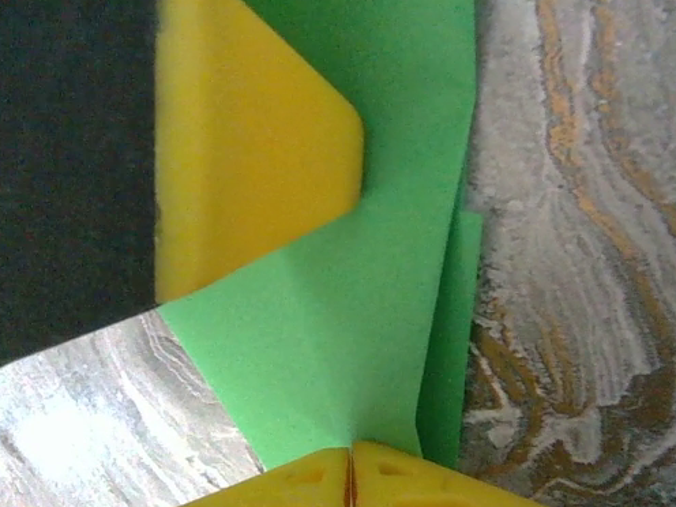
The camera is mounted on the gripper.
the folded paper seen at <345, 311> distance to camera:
0.092 m
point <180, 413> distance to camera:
0.128 m
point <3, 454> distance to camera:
0.189 m
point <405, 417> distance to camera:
0.090 m
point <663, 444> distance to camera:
0.071 m
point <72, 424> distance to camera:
0.157 m
